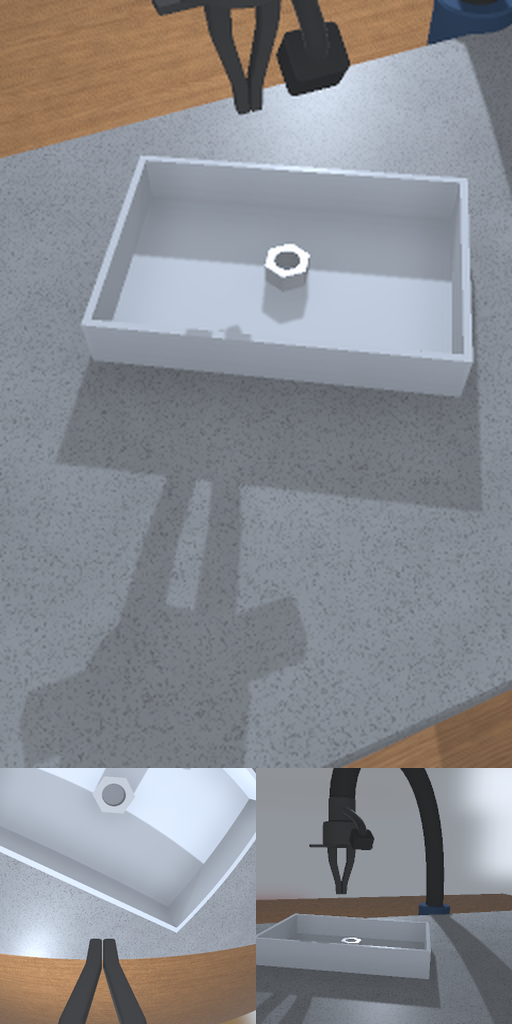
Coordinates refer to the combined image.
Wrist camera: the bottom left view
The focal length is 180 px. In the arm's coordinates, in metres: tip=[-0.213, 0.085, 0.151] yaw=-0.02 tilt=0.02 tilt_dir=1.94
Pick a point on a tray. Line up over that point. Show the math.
Tray: pixel (127, 849)
Going straight down, the gripper lands at: (103, 887)
Gap right in the image ≈ 0.026 m
Gap up in the image ≈ 0.047 m
Image right, in the arm's axes = (cos(yaw), sin(yaw)) = (cos(-0.02), sin(-0.02)) = (1.000, -0.020)
Image up, in the arm's axes = (-sin(yaw), cos(yaw)) = (0.020, 1.000)
Move = gap right × image right + gap up × image up = 0.026 × (1.000, -0.020) + 0.047 × (0.020, 1.000) = (0.027, 0.046) m
Goal = tip + move = (-0.213, 0.085) + (0.027, 0.046) = (-0.186, 0.131) m
Length of the move = √(0.027² + 0.046²) = 0.053 m
Already lined up (within 0.02 m)? 0.053 ≥ 0.02, so no
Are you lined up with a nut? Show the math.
Nut: pixel (116, 808)
Going straight down, the gripper lands at: (103, 887)
Gap right in the image ≈ 0.012 m
Gap up in the image ≈ 0.092 m
Image right, in the arm's axes = (cos(yaw), sin(yaw)) = (cos(-0.02), sin(-0.02)) = (1.000, -0.020)
Image up, in the arm's axes = (-sin(yaw), cos(yaw)) = (0.020, 1.000)
Move = gap right × image right + gap up × image up = 0.012 × (1.000, -0.020) + 0.092 × (0.020, 1.000) = (0.014, 0.092) m
Goal = tip + move = (-0.213, 0.085) + (0.014, 0.092) = (-0.199, 0.177) m
Length of the move = √(0.014² + 0.092²) = 0.093 m
Lined up (within 0.02 m)? 0.093 ≥ 0.02, so no
